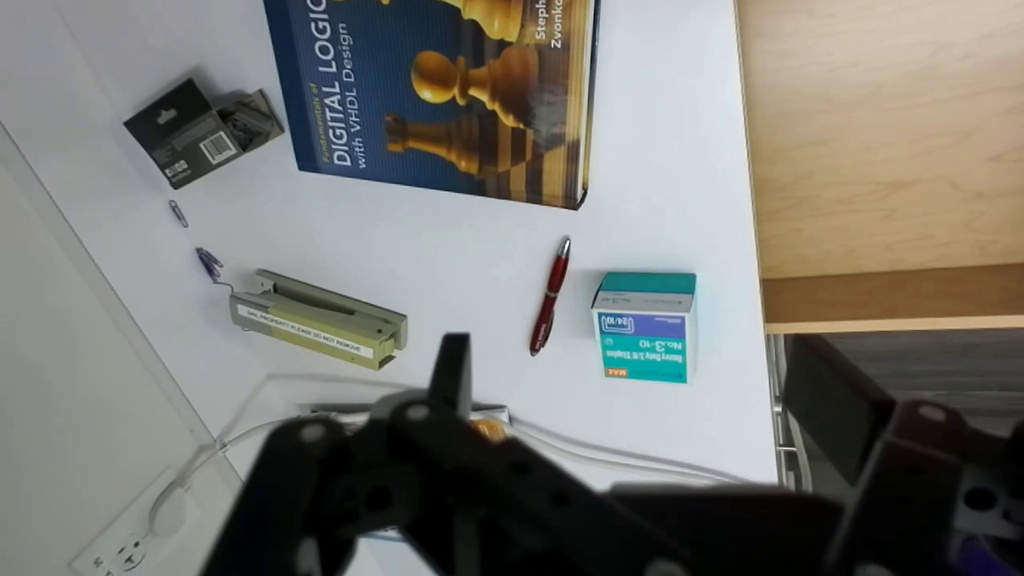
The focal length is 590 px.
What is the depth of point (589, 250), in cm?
49.9
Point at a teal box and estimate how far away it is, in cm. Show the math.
Position in the image: (645, 302)
Opposite edges: (644, 273), (644, 379)
Apparent size = 379 − 273 = 106 px
Actual size ≈ 8.7 cm
Distance from the camera = focal length × actual size ÷ apparent size = 590 × 8.7 ÷ 106 = 48.4 cm
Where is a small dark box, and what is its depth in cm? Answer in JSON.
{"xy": [194, 137], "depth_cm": 52.6}
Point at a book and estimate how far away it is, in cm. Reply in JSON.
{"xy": [438, 86], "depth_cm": 42.3}
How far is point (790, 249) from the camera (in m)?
0.59
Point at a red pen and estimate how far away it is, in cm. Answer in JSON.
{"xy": [546, 318], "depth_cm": 54.4}
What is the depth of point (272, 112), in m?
0.53
